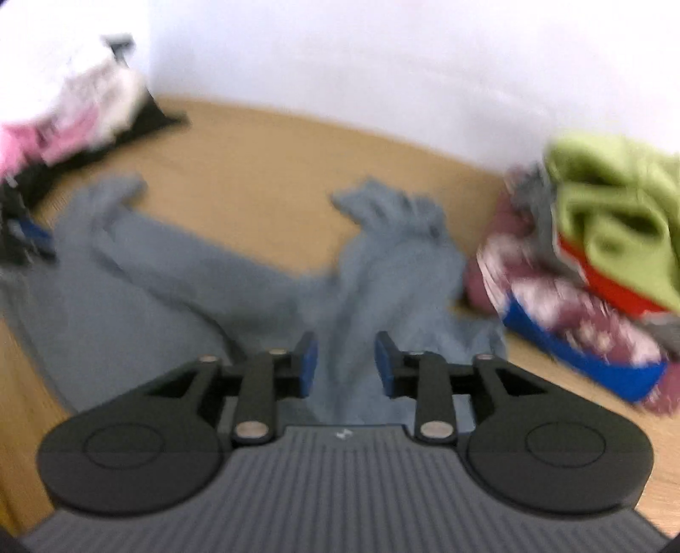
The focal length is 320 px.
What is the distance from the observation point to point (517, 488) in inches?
1.64

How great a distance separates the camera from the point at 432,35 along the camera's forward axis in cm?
39.0

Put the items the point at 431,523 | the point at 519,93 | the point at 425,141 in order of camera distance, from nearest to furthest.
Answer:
1. the point at 431,523
2. the point at 519,93
3. the point at 425,141

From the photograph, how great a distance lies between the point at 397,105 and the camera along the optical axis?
511mm

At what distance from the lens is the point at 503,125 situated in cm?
43.5

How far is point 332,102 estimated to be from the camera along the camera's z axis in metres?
0.57

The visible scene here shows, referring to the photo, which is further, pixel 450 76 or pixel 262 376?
pixel 450 76

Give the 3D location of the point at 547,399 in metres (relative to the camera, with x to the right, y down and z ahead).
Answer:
(0.050, 0.028, 0.064)

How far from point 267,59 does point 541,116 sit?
58.0cm

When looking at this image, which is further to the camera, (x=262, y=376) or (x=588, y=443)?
(x=262, y=376)

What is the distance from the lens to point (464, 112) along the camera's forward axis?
45.9 centimetres

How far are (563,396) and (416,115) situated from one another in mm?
564

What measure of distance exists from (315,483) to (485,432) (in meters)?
0.04

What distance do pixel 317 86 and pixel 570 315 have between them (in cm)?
61.3

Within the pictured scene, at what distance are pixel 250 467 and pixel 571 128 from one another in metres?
0.58

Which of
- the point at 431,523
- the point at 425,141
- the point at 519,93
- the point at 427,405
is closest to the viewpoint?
the point at 431,523

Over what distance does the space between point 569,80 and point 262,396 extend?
0.57 meters

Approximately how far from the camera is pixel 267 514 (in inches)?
1.56

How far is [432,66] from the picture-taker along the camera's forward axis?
0.43 metres

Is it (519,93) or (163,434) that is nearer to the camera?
(163,434)

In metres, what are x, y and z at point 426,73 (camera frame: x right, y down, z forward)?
(0.139, -0.373, 0.446)

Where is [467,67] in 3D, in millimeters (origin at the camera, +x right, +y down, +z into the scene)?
(201, -365, 403)

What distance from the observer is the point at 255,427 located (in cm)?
6.1
